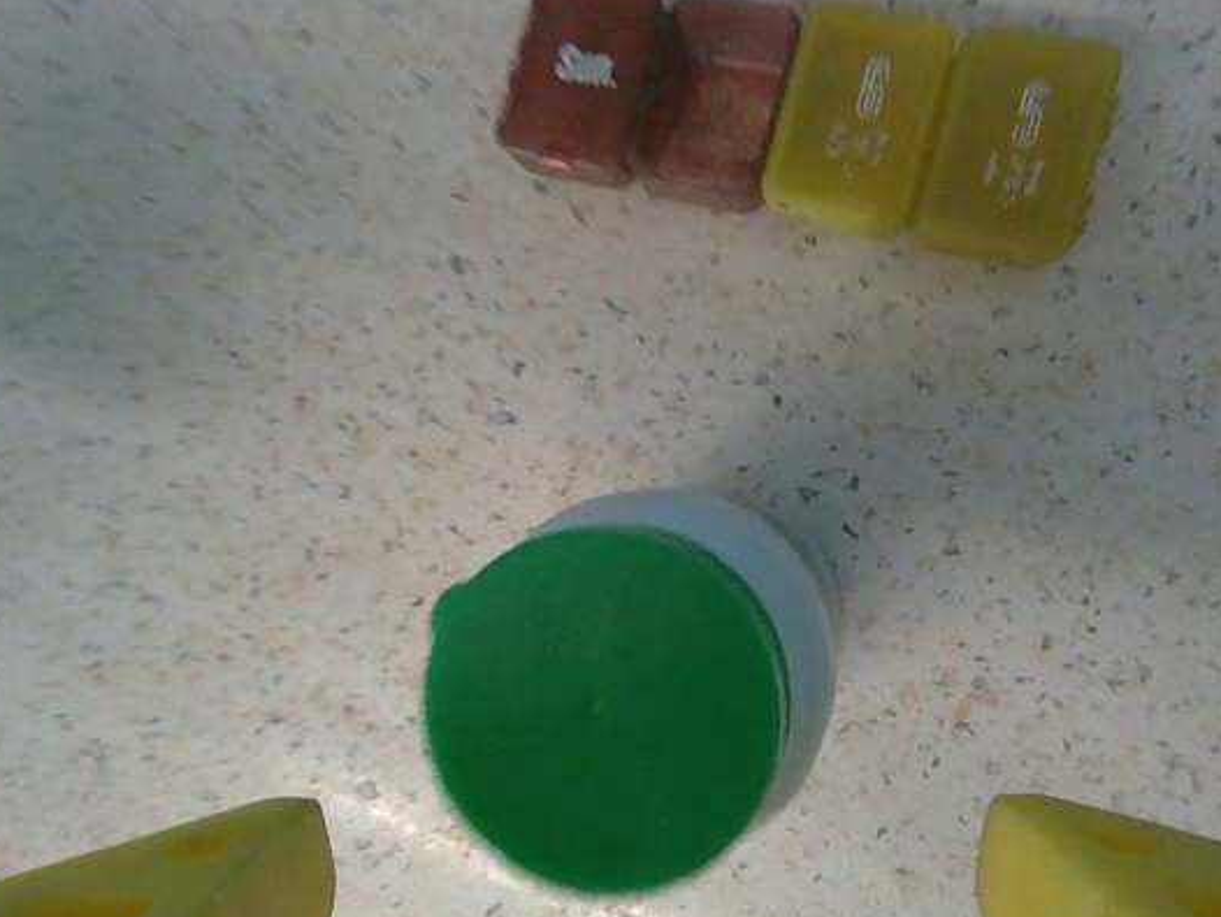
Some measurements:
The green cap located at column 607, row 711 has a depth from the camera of 9 cm.
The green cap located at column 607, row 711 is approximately 4 cm in width.
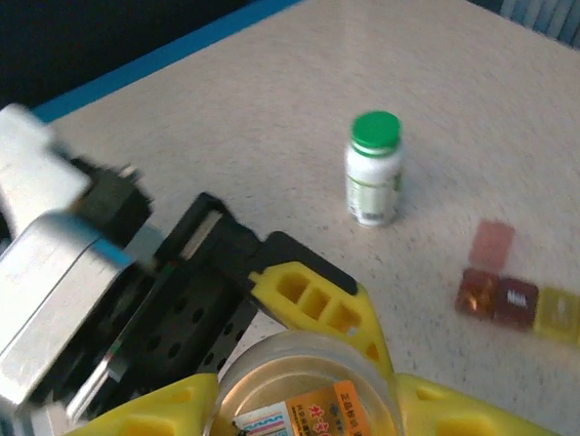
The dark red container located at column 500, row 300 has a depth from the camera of 32 cm.
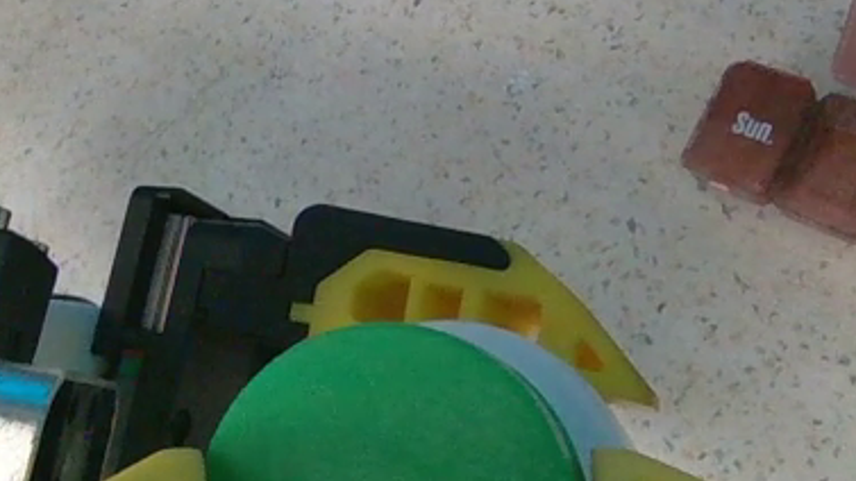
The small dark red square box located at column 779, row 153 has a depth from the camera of 26 cm.
